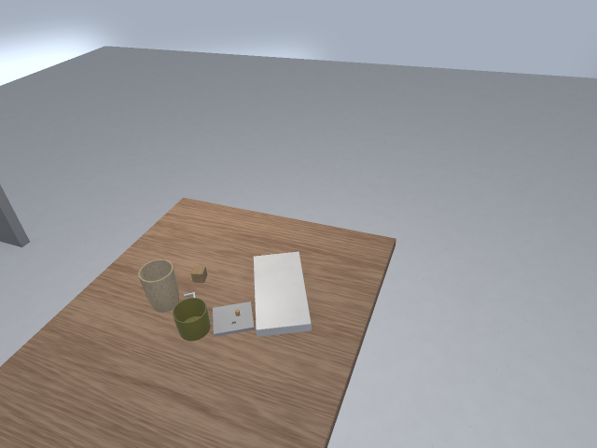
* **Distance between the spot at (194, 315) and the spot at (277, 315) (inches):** 8.0
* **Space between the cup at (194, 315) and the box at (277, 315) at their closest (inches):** 4.2
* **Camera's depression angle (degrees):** 36
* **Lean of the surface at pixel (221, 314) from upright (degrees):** 90
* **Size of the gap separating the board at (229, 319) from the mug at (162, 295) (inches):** 3.6
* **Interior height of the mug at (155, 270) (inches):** 4.2
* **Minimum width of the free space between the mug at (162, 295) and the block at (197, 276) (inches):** 2.0
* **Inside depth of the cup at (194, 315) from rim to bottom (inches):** 2.3
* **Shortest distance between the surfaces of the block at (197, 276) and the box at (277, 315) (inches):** 4.9
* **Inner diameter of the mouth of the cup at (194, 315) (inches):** 2.8
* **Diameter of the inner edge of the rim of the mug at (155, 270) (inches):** 2.8
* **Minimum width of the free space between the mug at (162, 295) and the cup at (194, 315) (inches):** 1.8
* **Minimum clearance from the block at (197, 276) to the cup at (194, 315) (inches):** 4.5
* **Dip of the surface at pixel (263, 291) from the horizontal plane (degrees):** 0
